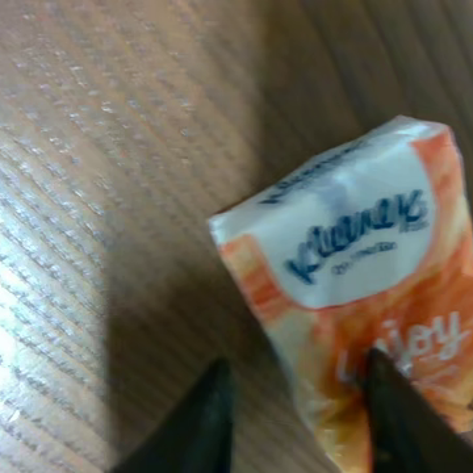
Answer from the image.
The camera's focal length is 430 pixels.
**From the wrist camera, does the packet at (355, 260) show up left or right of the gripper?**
For the packet at (355, 260), it's right.

